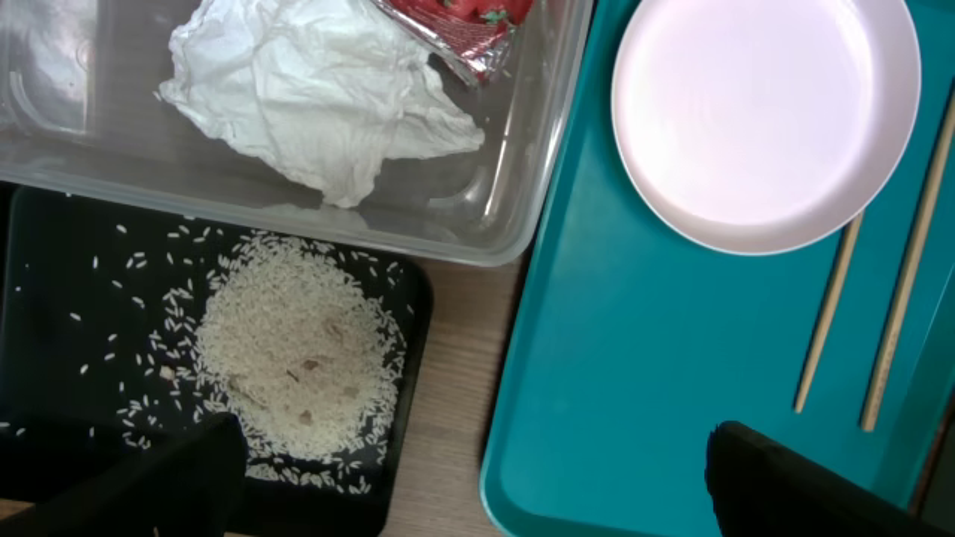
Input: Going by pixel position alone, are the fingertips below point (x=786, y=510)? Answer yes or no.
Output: no
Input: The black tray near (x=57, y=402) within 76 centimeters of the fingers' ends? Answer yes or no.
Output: yes
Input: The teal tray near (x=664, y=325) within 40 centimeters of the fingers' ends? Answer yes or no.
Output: yes
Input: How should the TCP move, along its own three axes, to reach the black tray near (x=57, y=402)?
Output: left: 27.1 centimeters; down: 14.0 centimeters; forward: 16.8 centimeters
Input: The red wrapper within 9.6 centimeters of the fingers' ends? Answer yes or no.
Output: no
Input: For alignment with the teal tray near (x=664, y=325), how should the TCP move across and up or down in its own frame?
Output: right: 12.4 centimeters; down: 10.4 centimeters
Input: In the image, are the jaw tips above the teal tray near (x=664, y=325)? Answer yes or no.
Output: no
